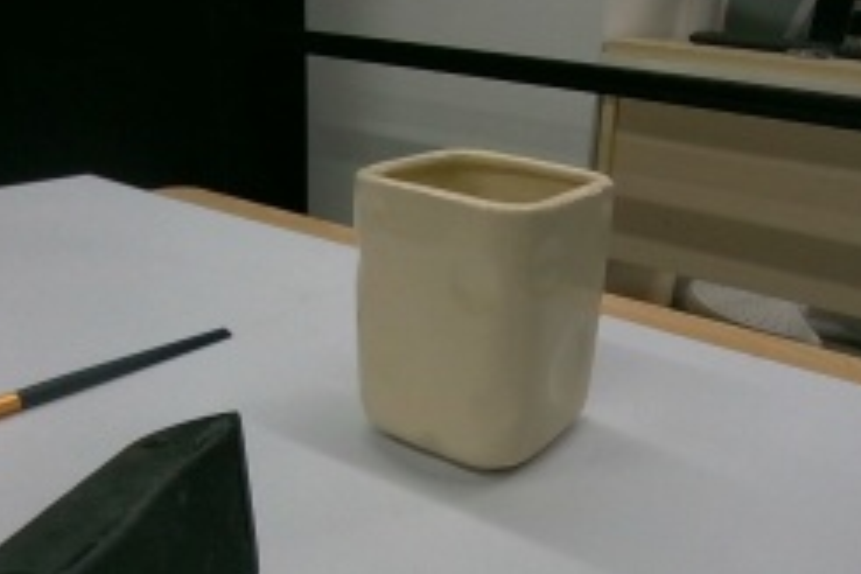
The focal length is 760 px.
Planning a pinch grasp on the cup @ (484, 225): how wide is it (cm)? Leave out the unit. 9.2
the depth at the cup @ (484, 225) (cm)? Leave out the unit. 24.9
